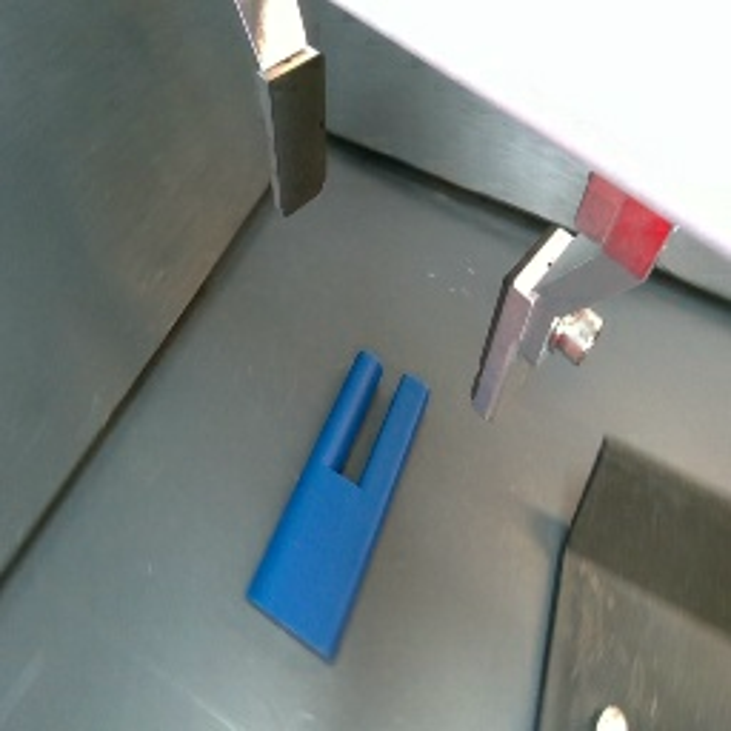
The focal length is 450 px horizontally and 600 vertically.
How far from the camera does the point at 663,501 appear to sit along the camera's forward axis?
0.18 metres

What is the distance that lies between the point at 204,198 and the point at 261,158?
0.153 feet

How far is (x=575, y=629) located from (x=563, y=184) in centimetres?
18.9

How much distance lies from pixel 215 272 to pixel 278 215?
0.05 meters

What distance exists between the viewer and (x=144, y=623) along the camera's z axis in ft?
0.59

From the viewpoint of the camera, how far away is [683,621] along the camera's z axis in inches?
7.06

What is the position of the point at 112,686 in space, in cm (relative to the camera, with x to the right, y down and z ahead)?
(-9.3, 9.1, 16.9)

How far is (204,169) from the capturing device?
0.25 m

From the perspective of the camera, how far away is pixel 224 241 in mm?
255

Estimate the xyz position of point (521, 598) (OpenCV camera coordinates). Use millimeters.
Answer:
(69, 73, 188)

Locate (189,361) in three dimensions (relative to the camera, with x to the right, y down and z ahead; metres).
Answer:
(-0.087, -0.003, 0.233)

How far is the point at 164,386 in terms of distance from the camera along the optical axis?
0.741ft

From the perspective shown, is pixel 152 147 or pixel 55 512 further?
pixel 152 147

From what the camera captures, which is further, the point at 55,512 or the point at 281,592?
the point at 55,512

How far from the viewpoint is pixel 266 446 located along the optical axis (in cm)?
21.4

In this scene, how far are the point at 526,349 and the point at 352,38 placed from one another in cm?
24.5

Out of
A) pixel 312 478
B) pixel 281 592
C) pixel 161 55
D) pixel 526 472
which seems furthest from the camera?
pixel 161 55

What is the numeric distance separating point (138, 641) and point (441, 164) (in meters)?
0.25

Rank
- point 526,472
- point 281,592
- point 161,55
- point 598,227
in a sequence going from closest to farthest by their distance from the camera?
point 598,227, point 281,592, point 526,472, point 161,55

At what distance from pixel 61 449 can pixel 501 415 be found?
0.671 feet

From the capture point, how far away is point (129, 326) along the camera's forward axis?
8.55 inches

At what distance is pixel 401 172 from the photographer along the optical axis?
0.30m
